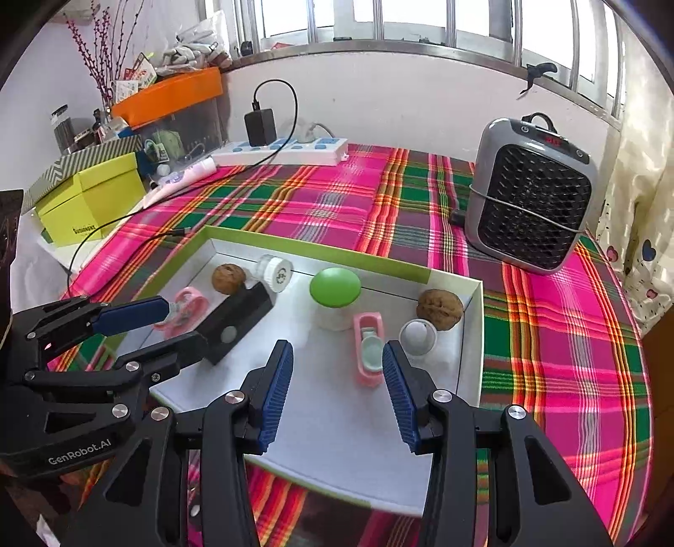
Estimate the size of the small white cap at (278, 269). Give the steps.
Physical size ≈ 2.5 cm
Endpoints: (272, 290), (282, 258)
Size in the image = √((282 − 272)² + (290 − 258)²) = 34 px
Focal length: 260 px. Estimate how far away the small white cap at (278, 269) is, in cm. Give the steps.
Depth = focal length × physical size / size in the image = 260 × 2.5 / 34 = 19.1 cm
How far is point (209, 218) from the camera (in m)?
0.29
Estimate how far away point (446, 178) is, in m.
0.34
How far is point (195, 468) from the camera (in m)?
0.11
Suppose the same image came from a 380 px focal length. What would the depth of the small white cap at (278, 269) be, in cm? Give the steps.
Depth = focal length × physical size / size in the image = 380 × 2.5 / 34 = 27.9 cm
